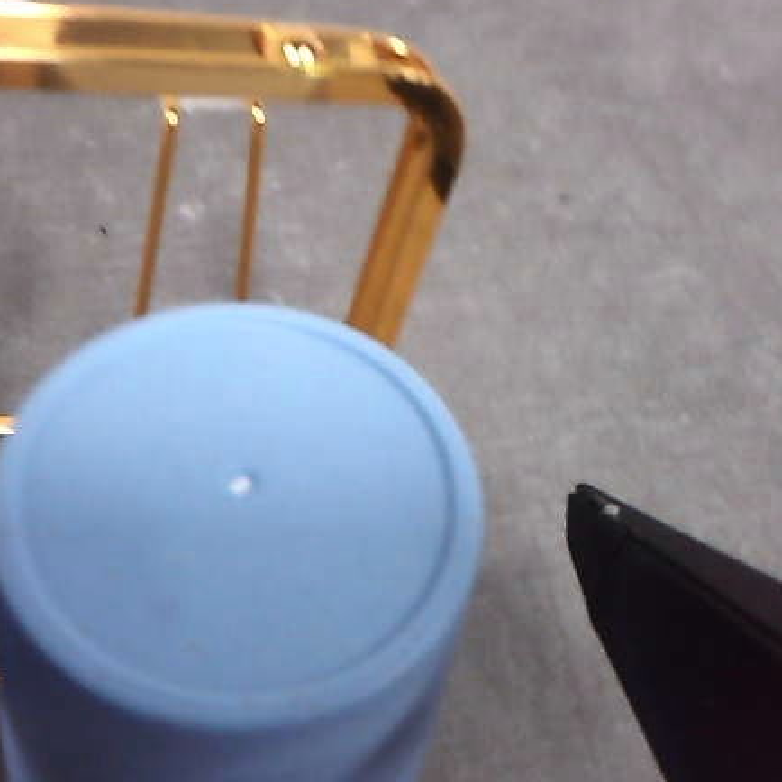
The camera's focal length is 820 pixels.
Vertical direction of the cup seen at (236, 494) from the rack seen at (67, 53) in the frame: down
If the rack seen at (67, 53) were picked up and set down at the cup seen at (236, 494), it would have traveled across the image to the right.
